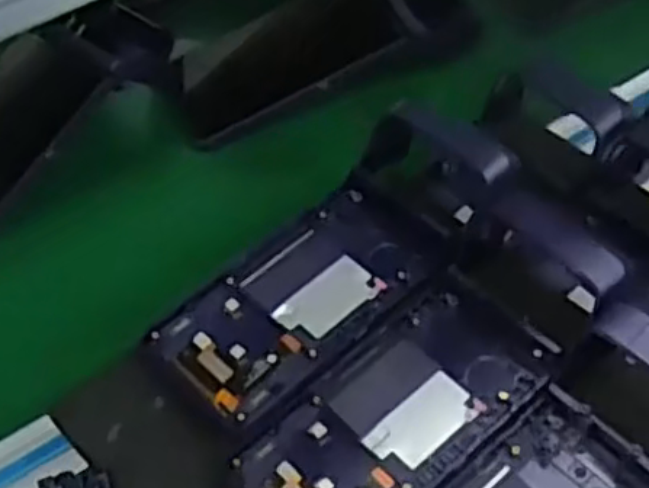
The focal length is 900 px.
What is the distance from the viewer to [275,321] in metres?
0.477

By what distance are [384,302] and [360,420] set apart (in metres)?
0.071

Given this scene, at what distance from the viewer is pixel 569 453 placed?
43.0cm

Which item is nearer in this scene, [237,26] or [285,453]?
[285,453]

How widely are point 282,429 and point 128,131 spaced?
0.303 meters

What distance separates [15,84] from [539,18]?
1.492ft

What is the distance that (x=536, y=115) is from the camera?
2.022 feet

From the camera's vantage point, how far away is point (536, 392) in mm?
446

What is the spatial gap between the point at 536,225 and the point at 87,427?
24.9 cm

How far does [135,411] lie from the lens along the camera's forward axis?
44.9 cm

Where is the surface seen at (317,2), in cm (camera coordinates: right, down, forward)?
(-0.6, -18.6, 69.7)

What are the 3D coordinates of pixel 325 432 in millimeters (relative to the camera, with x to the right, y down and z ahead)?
(1, 93, 443)

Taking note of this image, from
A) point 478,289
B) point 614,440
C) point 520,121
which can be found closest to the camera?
point 614,440

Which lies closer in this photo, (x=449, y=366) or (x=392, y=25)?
(x=449, y=366)

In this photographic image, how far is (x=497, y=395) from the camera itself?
1.472 feet

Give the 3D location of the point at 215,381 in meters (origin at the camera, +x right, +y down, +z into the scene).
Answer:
(-0.055, 0.070, 0.453)

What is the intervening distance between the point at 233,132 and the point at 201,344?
0.669 ft

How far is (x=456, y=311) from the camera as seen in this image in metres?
0.481

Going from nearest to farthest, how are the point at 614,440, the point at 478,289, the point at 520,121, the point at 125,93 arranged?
the point at 614,440 → the point at 478,289 → the point at 520,121 → the point at 125,93

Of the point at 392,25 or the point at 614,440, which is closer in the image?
the point at 614,440

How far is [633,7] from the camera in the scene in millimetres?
709

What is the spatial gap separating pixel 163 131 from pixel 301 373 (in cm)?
28.0

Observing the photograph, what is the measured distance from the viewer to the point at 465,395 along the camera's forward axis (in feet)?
1.478
